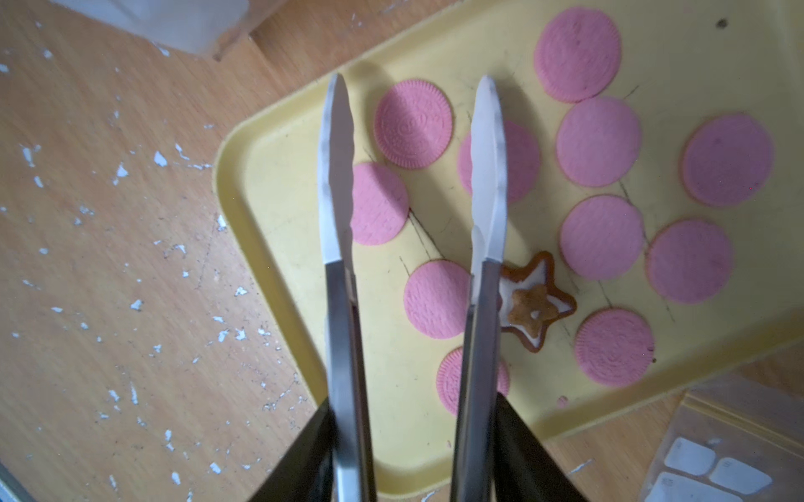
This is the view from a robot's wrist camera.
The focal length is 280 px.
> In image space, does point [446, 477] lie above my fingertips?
No.
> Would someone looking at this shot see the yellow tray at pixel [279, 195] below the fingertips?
No.
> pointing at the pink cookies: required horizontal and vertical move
Right: 0.2cm, then up: 7.6cm.
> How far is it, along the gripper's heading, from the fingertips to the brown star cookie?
5.5cm.
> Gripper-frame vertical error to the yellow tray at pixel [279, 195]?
Up: 4.1cm.
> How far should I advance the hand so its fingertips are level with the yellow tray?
9.5cm.
